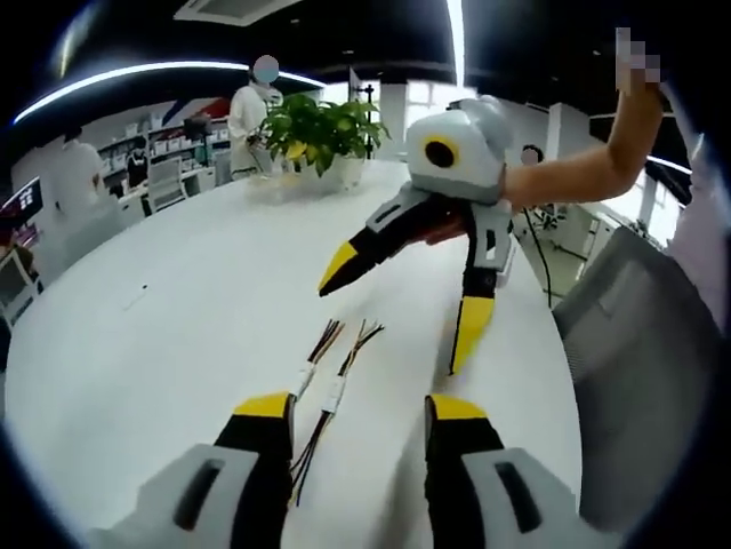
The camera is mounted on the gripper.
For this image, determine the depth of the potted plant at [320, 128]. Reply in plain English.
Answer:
Its depth is about 54.3 cm.
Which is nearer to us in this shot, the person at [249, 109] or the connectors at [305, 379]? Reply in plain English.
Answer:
That would be the connectors.
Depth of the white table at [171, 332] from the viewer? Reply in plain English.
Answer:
Roughly 21.1 cm from the viewpoint.
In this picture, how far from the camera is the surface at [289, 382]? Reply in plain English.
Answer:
Roughly 18.4 cm from the viewpoint.
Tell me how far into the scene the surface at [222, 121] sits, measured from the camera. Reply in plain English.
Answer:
I'd estimate 358.5 cm.
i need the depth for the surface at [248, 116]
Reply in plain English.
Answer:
It's roughly 115.5 cm from the lens.
